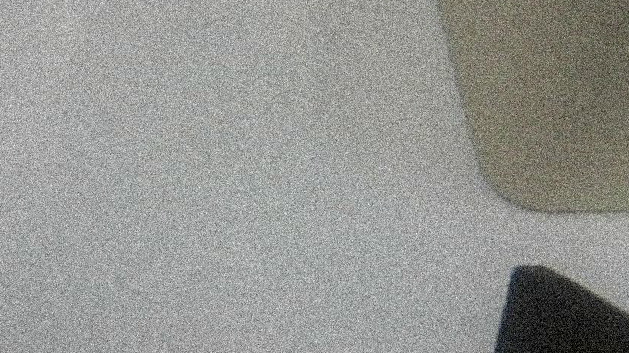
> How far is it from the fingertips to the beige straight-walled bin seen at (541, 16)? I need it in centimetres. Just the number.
25.3
